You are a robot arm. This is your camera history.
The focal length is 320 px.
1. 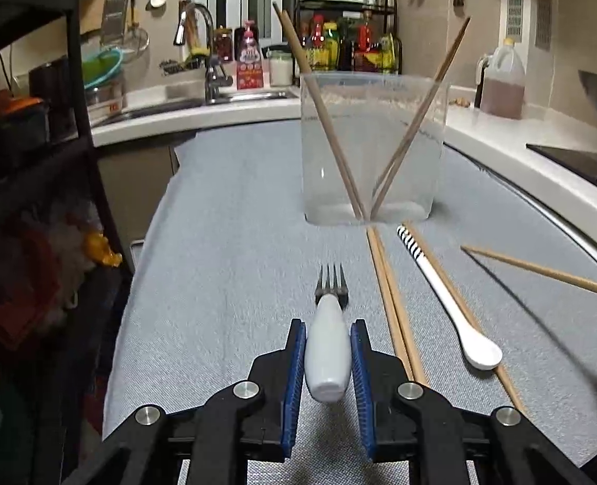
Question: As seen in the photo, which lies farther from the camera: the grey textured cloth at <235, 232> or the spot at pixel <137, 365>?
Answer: The grey textured cloth at <235, 232>

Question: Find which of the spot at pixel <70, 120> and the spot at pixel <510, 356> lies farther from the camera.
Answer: The spot at pixel <70, 120>

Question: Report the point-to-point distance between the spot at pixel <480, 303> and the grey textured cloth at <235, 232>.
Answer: Around 24.2 centimeters

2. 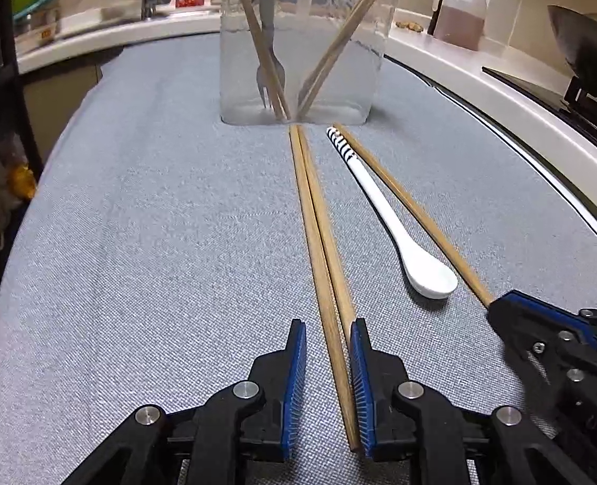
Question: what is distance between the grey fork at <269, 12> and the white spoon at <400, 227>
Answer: Around 19.4 centimeters

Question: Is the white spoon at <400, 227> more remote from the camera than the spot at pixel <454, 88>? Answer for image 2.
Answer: No

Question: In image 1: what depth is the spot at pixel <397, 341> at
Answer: Around 19.8 centimeters

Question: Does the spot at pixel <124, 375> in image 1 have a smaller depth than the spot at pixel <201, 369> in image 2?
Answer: No

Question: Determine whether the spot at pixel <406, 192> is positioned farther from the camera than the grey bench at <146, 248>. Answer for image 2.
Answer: Yes

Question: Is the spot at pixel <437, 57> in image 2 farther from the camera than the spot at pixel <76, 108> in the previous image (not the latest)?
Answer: No

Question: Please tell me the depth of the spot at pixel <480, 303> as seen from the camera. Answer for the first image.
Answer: Around 22.4 centimeters

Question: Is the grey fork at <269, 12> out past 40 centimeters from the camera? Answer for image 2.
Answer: No

